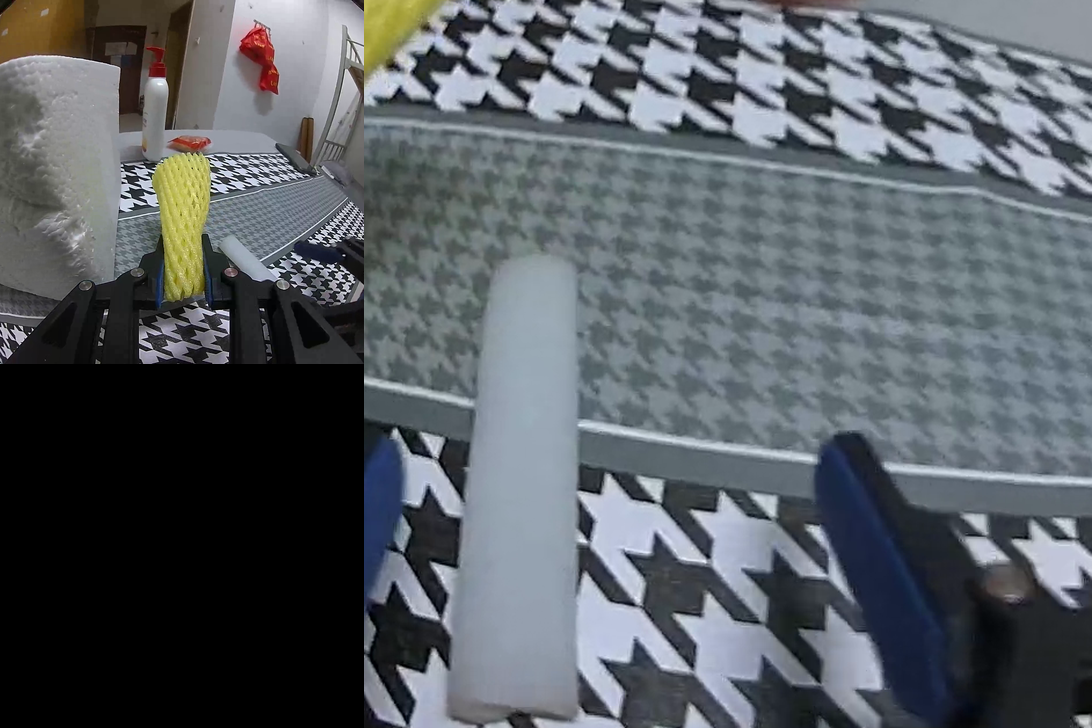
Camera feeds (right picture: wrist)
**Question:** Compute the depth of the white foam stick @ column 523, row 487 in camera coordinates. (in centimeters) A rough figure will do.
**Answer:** 13

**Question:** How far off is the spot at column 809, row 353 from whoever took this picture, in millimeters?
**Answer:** 176

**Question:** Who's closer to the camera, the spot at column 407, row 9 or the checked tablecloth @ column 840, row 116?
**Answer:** spot at column 407, row 9

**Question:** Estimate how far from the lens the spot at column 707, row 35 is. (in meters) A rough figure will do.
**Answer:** 0.27

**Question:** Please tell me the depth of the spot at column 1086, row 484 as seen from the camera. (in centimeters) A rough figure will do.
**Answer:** 16

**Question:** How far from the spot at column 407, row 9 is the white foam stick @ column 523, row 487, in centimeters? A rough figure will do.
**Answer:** 11

